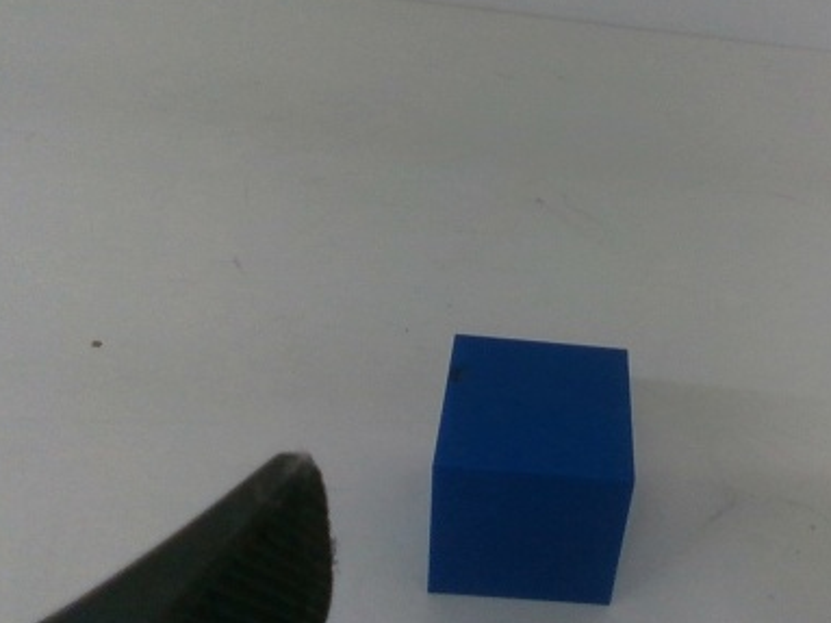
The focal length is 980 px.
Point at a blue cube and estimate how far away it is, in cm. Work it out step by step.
Location: (534, 441)
Edge pixels: (522, 597), (544, 344)
Size in pixels = √((544 - 522)² + (597 - 344)²) = 254 px
Actual size ≈ 6.8 cm
Depth = focal length · actual size / size in pixels = 980 · 6.8 / 254 = 26.2 cm
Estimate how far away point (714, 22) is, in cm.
62.1
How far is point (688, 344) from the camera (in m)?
0.37
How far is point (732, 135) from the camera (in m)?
0.51
